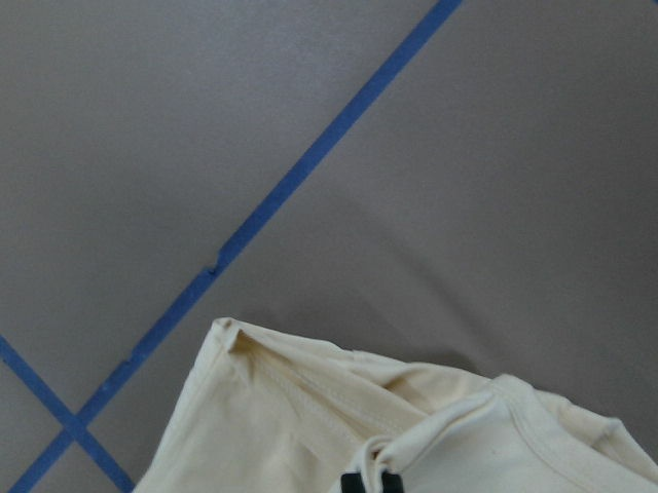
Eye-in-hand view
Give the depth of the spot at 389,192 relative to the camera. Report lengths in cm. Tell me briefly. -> About 26.1cm.
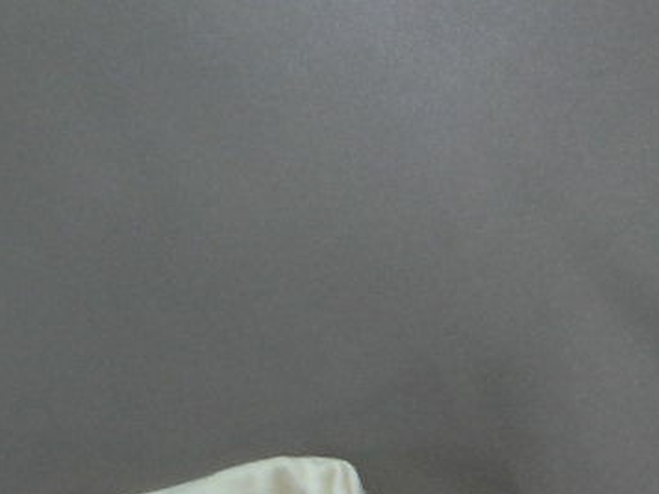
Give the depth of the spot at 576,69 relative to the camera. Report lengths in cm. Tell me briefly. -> About 21.9cm.
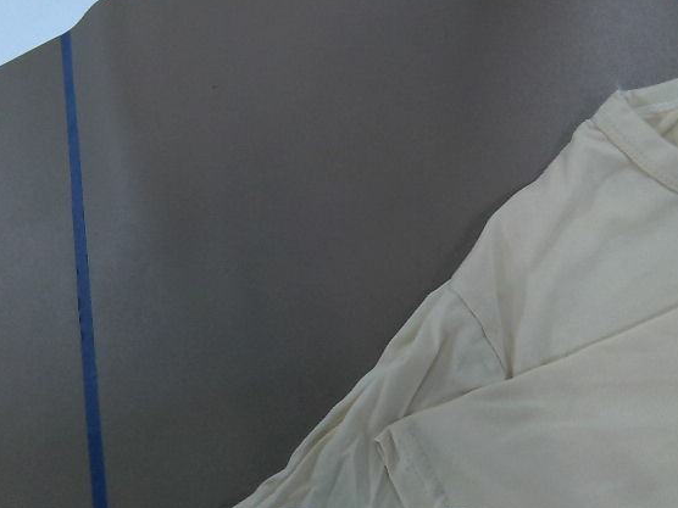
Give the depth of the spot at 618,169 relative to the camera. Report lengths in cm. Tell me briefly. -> About 28.5cm.
